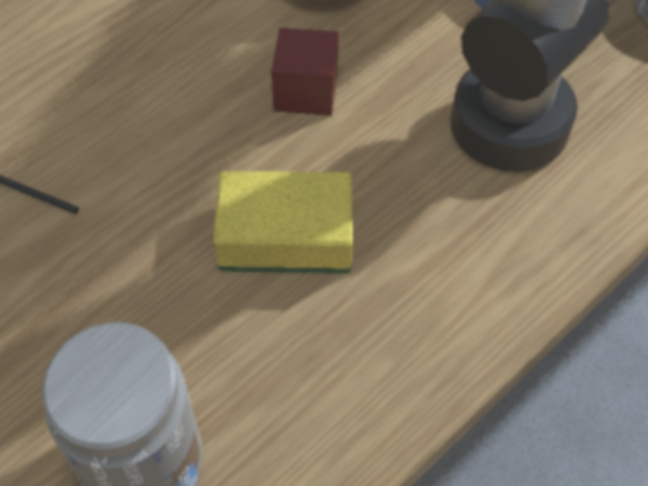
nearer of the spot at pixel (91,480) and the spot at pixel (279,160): The spot at pixel (91,480)
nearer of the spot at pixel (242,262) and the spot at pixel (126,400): The spot at pixel (126,400)
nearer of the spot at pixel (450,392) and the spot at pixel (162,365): The spot at pixel (162,365)
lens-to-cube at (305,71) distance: 25.4 inches
